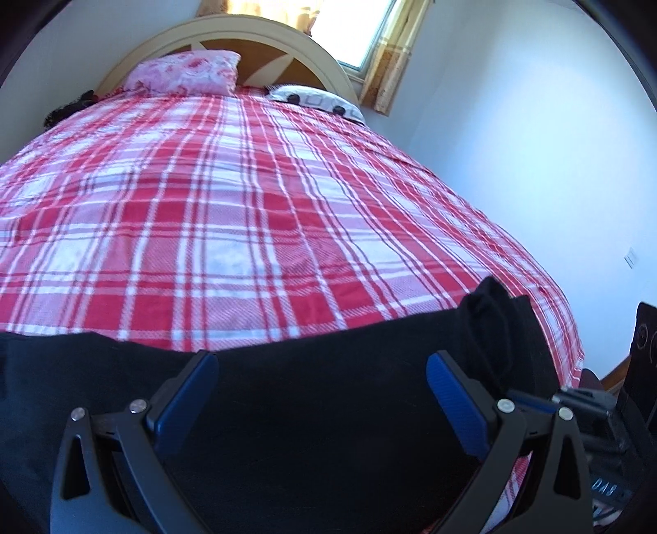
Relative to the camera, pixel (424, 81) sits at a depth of 152 cm.
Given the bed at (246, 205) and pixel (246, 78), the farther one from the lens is pixel (246, 78).
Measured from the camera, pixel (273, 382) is 14 cm away.
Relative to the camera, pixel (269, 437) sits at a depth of 11 cm.
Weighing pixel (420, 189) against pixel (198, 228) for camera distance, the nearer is pixel (198, 228).
